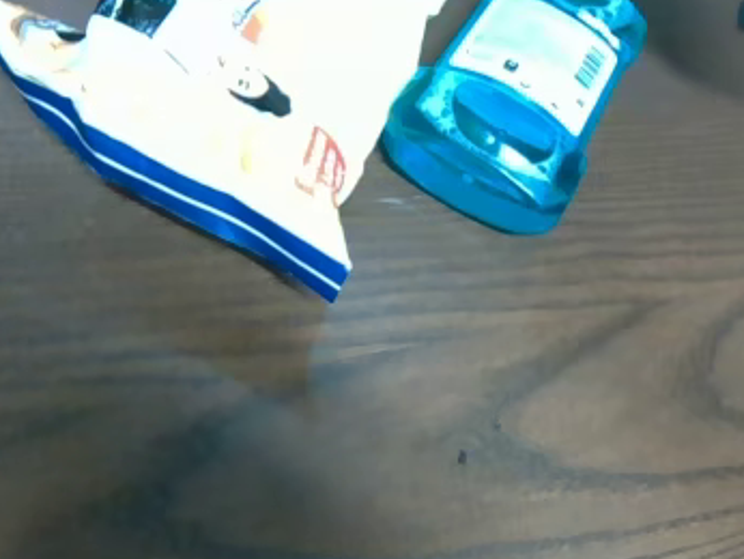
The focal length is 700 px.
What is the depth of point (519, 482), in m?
0.241
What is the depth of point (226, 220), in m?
0.217
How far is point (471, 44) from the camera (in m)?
0.267
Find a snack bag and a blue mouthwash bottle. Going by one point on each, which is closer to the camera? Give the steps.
Snack bag: pixel (218, 91), depth ~ 20.5 cm
Blue mouthwash bottle: pixel (495, 115), depth ~ 26.0 cm
Comparison: 20.5 < 26.0
Closer to the camera: snack bag
